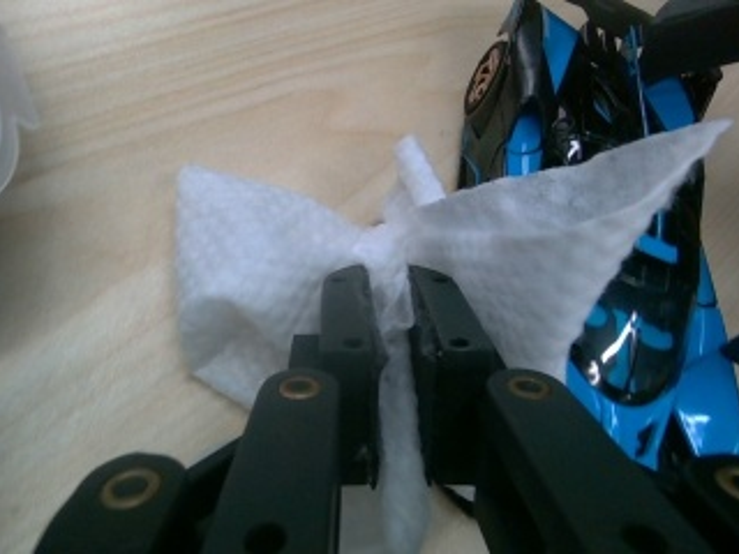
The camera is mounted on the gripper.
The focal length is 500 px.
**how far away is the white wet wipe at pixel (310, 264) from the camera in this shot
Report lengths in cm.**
9.7cm

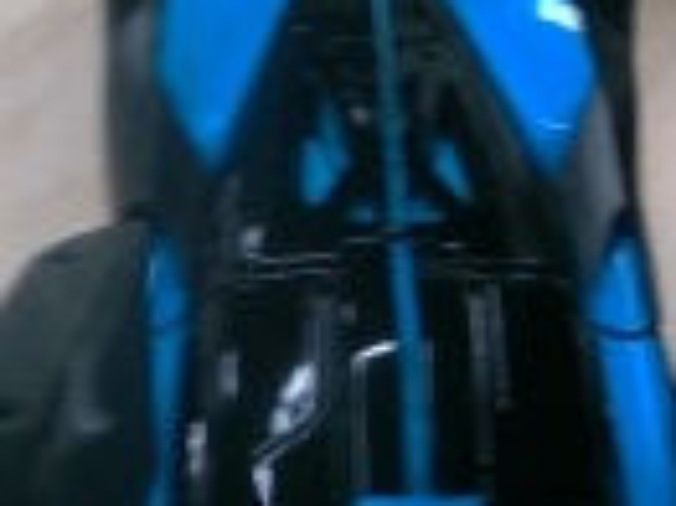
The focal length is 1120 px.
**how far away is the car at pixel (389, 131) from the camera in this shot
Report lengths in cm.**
12.7cm

